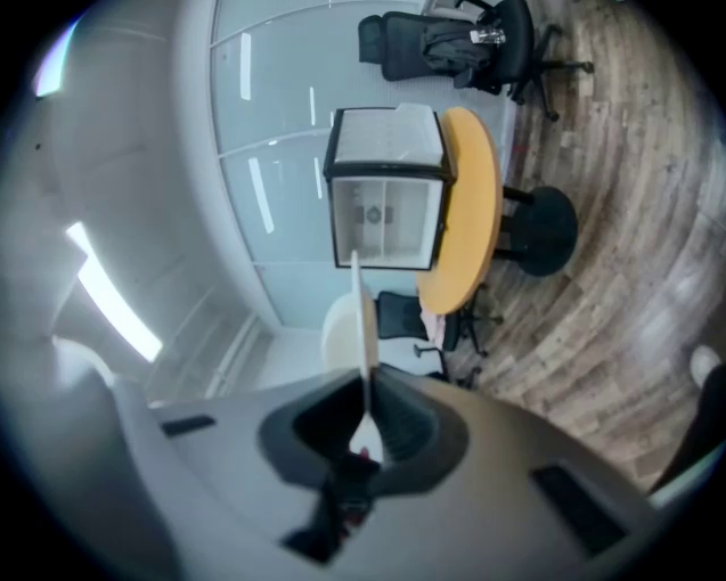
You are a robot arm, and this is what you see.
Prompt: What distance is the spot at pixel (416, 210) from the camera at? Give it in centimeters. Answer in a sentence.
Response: The spot at pixel (416, 210) sits about 77.7 centimeters away.

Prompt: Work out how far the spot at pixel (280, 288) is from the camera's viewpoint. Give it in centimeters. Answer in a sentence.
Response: That's 190.6 centimeters.

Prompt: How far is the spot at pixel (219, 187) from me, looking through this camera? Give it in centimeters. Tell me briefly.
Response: About 115.6 centimeters.

